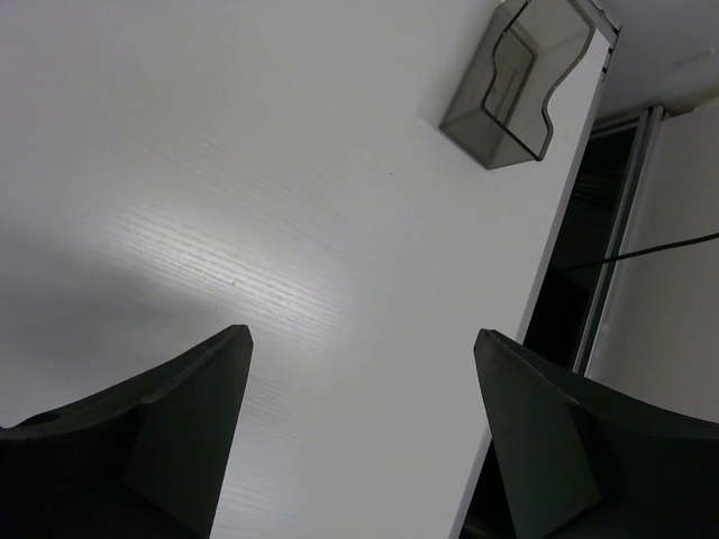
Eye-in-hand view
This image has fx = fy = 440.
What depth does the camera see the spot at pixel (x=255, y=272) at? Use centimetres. around 33.7 centimetres
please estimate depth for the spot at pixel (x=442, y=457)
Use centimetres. around 42.4 centimetres
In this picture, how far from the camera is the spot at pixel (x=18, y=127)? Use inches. around 10.6 inches
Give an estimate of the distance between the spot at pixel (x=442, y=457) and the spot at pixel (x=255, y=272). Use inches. around 9.9 inches
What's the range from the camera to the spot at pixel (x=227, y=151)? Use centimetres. around 32.6 centimetres
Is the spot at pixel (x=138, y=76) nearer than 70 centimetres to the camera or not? yes
